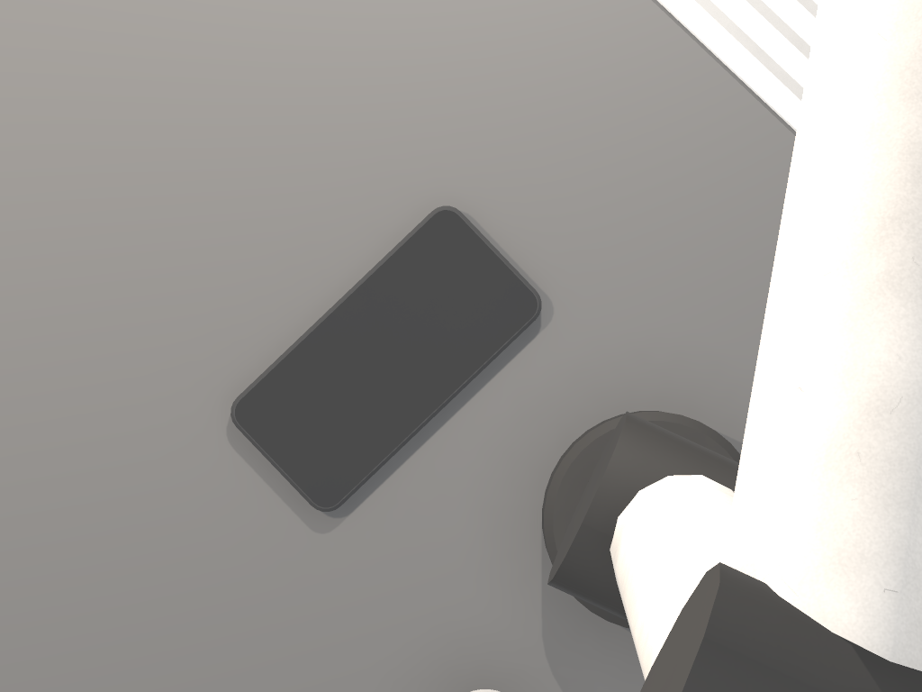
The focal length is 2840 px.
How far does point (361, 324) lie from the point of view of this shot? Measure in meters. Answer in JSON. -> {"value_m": 1.30}
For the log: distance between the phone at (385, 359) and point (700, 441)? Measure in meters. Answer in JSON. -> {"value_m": 0.15}
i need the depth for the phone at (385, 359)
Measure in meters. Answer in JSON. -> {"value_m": 1.30}
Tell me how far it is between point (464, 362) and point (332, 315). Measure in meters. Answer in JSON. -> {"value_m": 0.06}
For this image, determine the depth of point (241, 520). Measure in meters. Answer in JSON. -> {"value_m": 1.31}
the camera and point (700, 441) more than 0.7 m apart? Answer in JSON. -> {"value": true}
